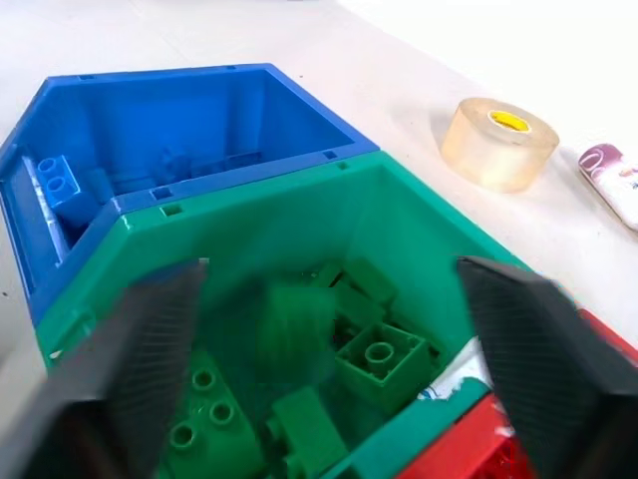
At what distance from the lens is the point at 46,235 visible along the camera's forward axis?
17.2 centimetres

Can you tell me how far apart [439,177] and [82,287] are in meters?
0.317

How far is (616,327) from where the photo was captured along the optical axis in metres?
0.268

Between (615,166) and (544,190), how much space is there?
75mm

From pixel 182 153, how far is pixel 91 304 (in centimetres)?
14.8

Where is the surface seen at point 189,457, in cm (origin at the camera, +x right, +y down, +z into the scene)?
(-4.4, 7.8, 13.8)

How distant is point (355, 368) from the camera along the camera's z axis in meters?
0.178

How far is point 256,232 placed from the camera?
0.181m

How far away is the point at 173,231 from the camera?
0.149 metres

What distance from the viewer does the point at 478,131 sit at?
362 mm

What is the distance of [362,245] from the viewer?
0.234 metres

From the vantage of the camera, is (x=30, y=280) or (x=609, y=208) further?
(x=609, y=208)

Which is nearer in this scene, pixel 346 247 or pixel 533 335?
pixel 533 335

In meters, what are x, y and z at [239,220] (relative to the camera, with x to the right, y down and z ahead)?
(-0.032, -0.008, 0.170)

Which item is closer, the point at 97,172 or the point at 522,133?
the point at 97,172

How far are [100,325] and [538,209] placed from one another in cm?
38.6

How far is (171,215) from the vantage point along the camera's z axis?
14.8cm

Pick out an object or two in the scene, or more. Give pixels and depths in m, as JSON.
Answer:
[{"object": "blurred green block", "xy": [289, 321], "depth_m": 0.183}]
